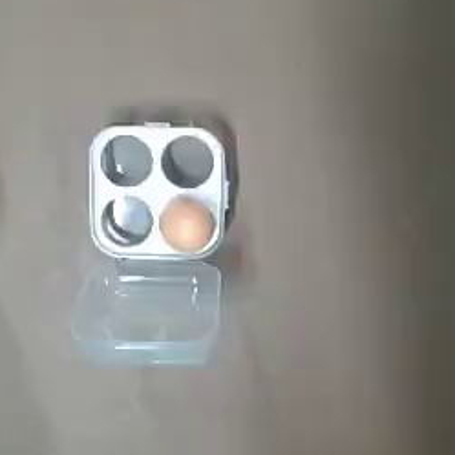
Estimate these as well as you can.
Should the camera pan left to bring the egg carton @ 145,165 to the centre of the shot?
Yes.

Would the egg carton @ 145,165 take up more room on the table than the brown egg @ 185,220?
Yes.

